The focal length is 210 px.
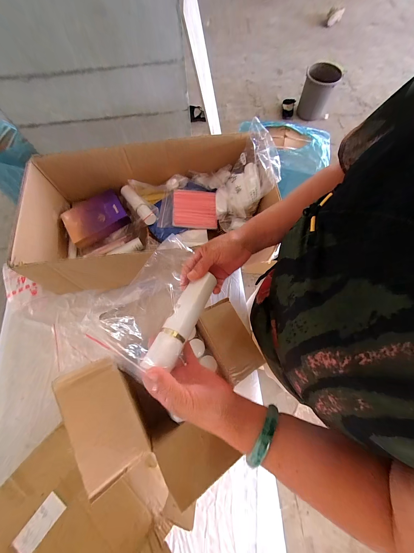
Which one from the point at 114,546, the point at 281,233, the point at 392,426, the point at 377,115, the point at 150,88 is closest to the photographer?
the point at 392,426

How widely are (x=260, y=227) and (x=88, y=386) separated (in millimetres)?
399

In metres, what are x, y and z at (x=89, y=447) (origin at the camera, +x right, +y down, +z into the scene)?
(-0.182, 0.264, 0.325)

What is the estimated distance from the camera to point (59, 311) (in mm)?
682

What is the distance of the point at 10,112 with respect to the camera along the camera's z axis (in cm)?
68.5

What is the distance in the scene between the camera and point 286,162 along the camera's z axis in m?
0.894

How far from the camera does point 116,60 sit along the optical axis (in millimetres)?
579

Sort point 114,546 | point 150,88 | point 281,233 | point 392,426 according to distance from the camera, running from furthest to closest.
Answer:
point 150,88 > point 114,546 > point 281,233 > point 392,426

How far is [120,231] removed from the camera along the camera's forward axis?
0.722 metres

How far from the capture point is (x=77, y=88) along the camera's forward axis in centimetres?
63.3

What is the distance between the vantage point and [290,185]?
946 mm

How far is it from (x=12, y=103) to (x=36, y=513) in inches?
42.42

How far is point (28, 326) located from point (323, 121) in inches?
99.05

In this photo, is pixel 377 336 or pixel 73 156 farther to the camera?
pixel 73 156

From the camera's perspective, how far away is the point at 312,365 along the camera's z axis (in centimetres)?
20.7

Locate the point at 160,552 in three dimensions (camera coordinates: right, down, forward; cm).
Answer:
(-8.4, 49.9, 38.1)

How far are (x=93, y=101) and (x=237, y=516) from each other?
1238mm

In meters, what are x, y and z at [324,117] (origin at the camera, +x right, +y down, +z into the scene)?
(1.032, -1.401, 1.853)

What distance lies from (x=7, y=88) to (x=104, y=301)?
68.5cm

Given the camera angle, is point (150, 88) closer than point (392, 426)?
No

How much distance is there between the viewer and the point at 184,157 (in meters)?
0.658

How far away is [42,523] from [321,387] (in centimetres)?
62.2

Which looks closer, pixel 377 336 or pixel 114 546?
pixel 377 336
